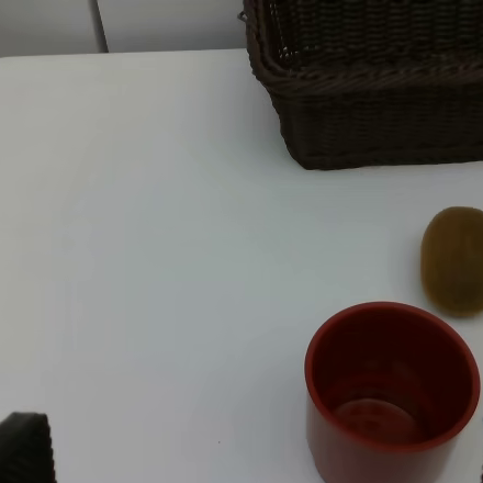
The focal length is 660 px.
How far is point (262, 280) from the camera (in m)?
0.482
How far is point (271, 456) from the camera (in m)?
0.395
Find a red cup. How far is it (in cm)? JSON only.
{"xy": [393, 407], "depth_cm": 39.9}
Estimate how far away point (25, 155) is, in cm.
57.7
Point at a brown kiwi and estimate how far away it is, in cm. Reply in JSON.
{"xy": [463, 262], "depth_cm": 43.8}
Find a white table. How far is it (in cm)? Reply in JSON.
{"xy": [114, 243], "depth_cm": 50.9}
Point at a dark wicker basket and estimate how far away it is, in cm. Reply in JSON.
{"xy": [420, 99], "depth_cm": 47.7}
